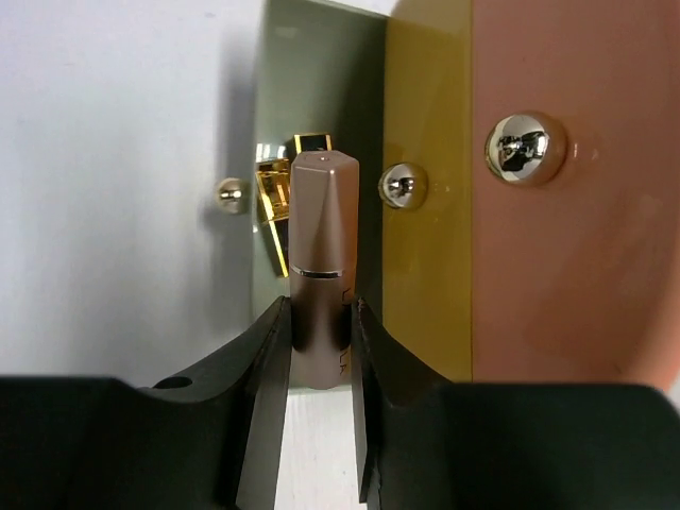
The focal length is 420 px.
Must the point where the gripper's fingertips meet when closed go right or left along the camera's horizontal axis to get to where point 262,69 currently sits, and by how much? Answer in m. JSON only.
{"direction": "left", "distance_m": 0.035}

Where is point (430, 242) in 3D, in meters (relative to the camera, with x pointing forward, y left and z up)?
(0.181, -0.039, 0.008)

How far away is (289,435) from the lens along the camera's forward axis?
0.313 metres

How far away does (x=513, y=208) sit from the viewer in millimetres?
130

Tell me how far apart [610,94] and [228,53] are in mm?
278

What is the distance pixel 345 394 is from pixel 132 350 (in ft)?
0.525

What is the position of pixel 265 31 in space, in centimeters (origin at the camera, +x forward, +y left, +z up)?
(22.0, 4.0, 12.2)

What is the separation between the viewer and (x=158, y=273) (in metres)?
0.287

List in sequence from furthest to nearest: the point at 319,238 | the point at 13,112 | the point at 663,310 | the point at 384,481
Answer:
the point at 13,112
the point at 319,238
the point at 663,310
the point at 384,481

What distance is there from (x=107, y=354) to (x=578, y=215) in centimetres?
28.5

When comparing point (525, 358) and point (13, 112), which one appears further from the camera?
point (13, 112)

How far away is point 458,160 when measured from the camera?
0.527 ft

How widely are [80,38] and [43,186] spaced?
102mm

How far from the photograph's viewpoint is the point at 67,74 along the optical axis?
272 mm

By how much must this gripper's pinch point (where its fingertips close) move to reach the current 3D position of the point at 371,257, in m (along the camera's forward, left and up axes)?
(0.097, -0.025, 0.019)

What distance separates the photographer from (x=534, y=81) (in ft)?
0.394

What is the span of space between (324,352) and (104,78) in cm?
25.9

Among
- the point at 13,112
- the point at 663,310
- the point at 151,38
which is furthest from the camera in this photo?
the point at 151,38

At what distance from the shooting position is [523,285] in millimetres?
126

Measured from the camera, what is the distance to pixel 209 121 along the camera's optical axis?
30.0 centimetres

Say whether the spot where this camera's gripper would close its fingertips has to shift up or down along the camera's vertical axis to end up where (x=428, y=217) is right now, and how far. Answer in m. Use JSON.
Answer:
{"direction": "up", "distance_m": 0.036}

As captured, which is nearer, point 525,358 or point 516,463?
point 516,463

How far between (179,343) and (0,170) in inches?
6.16

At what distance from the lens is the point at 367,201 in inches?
9.84

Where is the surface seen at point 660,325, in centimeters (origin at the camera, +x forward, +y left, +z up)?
(9.0, -7.0, -1.4)

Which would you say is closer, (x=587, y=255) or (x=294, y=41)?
(x=587, y=255)

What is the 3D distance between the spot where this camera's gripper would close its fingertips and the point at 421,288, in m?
0.059
